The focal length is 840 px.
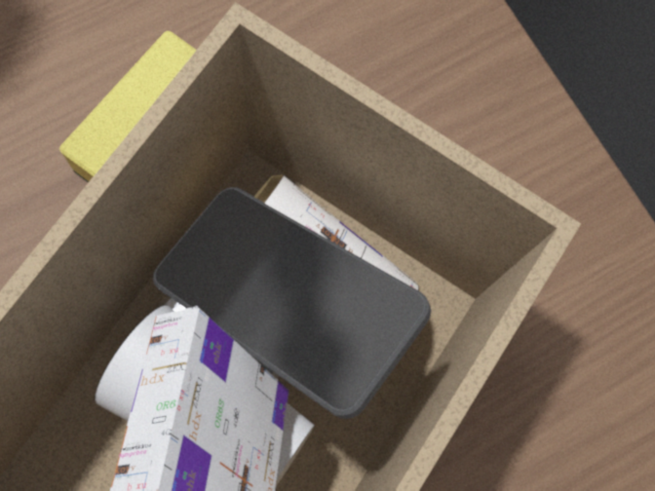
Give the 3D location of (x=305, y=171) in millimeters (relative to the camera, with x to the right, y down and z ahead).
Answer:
(-14, -48, 544)

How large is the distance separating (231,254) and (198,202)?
120 millimetres

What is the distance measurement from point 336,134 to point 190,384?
0.169 meters

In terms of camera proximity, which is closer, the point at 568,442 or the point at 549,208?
the point at 549,208

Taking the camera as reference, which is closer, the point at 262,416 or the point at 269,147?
the point at 262,416

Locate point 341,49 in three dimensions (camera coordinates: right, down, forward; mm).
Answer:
(10, -141, 603)

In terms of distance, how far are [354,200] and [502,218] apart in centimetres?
13.1

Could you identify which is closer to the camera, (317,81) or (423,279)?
(317,81)

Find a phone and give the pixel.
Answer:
(294, 300)

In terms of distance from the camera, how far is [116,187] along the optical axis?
0.398m

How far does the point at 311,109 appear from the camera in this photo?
45.2cm

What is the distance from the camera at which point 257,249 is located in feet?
1.400

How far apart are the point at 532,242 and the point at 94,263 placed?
224 mm

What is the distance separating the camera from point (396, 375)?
0.541 m

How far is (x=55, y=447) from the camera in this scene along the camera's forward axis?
51.6 cm

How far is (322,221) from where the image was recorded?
0.467 m

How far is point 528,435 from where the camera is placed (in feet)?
1.769

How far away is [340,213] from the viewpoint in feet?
1.861
